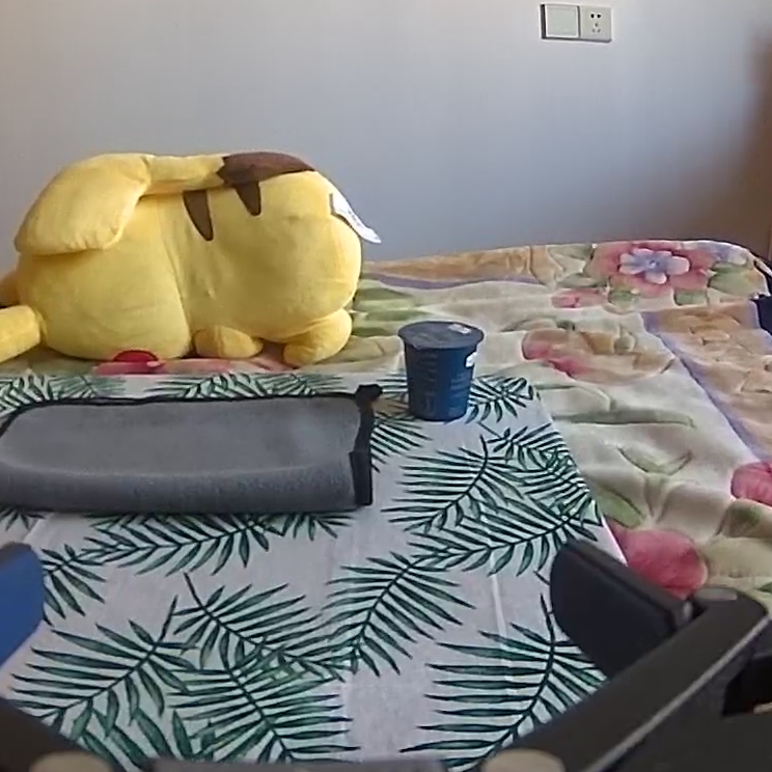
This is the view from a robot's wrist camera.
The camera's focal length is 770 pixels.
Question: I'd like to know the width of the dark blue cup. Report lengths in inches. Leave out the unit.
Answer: 2.1

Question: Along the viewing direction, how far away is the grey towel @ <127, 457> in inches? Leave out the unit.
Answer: 21.2

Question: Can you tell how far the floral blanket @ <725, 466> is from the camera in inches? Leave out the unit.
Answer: 21.2

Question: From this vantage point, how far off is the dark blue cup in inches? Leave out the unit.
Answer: 23.1

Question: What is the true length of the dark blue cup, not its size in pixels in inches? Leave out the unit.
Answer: 3.2

